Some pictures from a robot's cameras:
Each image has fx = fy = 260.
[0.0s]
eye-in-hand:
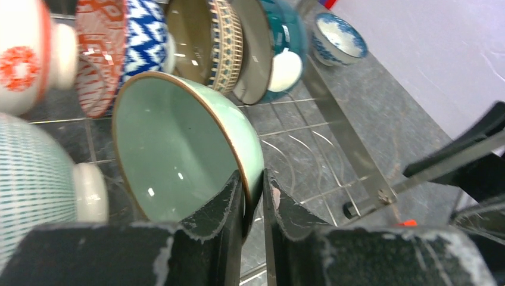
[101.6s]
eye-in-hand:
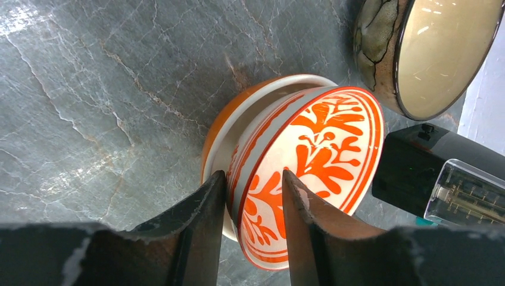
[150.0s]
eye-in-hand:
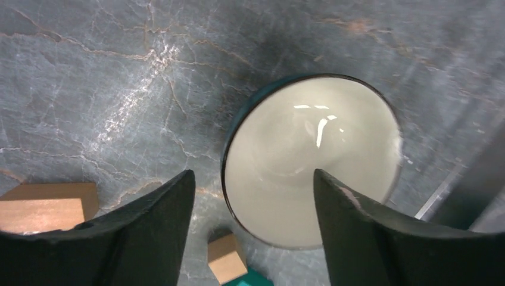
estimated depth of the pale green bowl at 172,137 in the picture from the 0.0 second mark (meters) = 0.194
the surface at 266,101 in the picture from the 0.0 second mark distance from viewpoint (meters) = 0.274
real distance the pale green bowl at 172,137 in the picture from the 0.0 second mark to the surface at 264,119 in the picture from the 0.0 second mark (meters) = 0.183
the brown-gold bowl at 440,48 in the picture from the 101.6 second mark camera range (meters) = 0.219
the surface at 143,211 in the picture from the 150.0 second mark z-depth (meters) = 0.088
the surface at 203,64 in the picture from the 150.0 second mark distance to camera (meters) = 0.182
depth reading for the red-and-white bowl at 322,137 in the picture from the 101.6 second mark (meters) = 0.180
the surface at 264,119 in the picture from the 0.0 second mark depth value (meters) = 0.359
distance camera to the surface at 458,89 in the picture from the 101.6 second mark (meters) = 0.221
